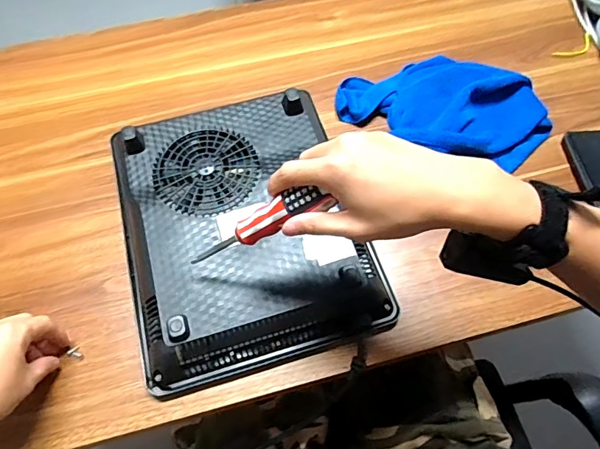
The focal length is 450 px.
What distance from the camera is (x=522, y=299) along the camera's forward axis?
0.516 m

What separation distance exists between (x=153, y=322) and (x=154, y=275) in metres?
0.048

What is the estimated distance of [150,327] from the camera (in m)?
0.458

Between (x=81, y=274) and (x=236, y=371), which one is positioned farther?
(x=81, y=274)

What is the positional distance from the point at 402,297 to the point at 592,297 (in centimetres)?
20.1

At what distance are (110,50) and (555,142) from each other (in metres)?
0.664

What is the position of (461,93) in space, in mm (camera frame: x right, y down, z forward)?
(211, -170, 588)

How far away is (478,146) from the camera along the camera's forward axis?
0.555m

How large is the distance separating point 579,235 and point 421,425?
37.5 centimetres

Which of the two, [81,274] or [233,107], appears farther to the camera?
[233,107]

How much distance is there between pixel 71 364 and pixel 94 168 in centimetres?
25.3

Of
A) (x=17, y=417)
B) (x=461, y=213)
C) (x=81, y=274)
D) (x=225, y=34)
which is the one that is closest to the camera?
(x=461, y=213)

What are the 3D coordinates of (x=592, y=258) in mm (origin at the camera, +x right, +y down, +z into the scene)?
(203, 24, 314)

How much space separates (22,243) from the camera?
53.8cm

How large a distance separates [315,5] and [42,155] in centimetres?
46.4

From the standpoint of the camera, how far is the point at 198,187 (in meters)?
0.521

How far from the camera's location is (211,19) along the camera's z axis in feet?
2.335

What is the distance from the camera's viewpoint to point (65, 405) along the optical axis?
45.4 cm

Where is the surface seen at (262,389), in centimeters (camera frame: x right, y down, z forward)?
(-3.9, 16.9, 46.4)

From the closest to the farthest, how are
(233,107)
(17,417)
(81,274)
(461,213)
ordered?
(461,213) < (17,417) < (81,274) < (233,107)

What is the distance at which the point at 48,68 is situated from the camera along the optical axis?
0.688 metres

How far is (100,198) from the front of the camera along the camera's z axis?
22.29 inches
